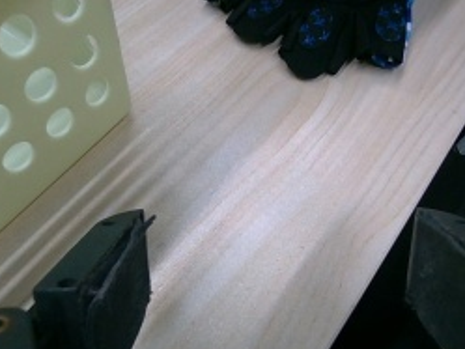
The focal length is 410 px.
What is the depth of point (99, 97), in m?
0.126
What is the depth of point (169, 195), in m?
0.133
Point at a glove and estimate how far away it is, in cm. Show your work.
Pixel: (320, 17)
Opposite edges: (234, 29), (409, 29)
Size in pixels = 409 - 234 = 175 px
Physical size ≈ 7.0 cm
Distance from the camera = focal length × physical size / size in pixels = 410 × 7.0 / 175 = 16.4 cm
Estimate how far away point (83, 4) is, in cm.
9.8
